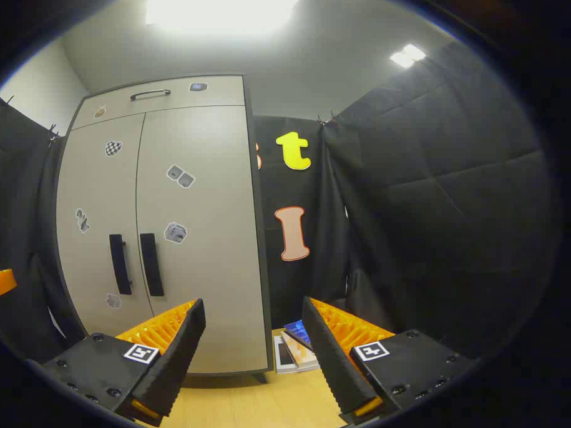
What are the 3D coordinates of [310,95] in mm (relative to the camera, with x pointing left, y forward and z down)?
(-227, 1261, -1003)

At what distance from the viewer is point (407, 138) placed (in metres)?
0.664

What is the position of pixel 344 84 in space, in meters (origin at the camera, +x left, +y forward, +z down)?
(-0.467, 1.115, -1.036)

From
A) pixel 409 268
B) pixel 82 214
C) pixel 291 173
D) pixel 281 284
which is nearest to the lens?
pixel 82 214

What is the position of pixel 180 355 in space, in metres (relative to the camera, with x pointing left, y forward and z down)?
(0.051, 0.068, 0.085)

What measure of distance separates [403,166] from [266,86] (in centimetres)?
110.8

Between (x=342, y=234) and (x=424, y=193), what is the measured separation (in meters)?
0.558

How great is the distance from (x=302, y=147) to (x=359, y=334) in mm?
1216

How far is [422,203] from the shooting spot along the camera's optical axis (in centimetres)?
63.5

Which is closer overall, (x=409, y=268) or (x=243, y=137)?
(x=243, y=137)

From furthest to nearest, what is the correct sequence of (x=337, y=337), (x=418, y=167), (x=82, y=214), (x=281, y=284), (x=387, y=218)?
1. (x=281, y=284)
2. (x=387, y=218)
3. (x=418, y=167)
4. (x=82, y=214)
5. (x=337, y=337)

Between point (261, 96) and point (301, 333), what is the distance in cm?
154.4

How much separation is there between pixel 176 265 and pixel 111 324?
265 millimetres

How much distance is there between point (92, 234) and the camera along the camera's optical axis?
0.923 ft

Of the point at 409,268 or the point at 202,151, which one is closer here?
the point at 202,151

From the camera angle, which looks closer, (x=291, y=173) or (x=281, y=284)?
(x=281, y=284)

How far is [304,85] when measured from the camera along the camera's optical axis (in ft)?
4.013

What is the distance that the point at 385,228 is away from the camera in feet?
2.762

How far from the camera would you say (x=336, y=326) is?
101 millimetres

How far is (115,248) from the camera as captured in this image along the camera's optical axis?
10.79 inches

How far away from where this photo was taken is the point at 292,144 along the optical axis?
1.154 m

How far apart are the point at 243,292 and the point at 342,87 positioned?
1.543 metres

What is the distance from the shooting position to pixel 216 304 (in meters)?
0.360
